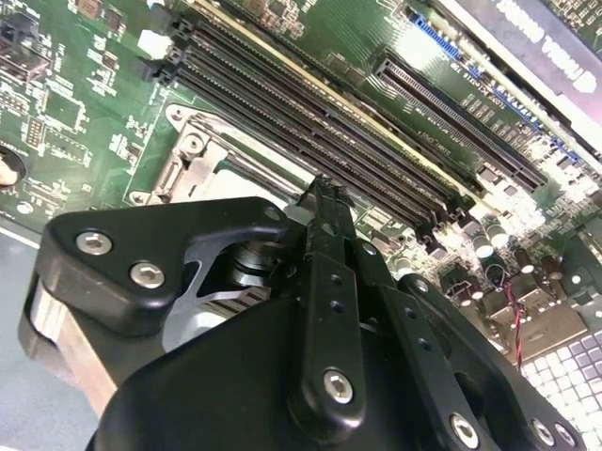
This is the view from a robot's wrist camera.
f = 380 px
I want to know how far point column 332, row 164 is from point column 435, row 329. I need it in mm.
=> 89
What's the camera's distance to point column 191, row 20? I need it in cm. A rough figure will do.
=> 13
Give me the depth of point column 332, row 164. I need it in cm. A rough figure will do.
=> 17
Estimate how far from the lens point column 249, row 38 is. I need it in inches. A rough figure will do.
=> 5
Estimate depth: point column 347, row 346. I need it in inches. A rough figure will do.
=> 3
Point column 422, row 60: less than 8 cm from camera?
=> no
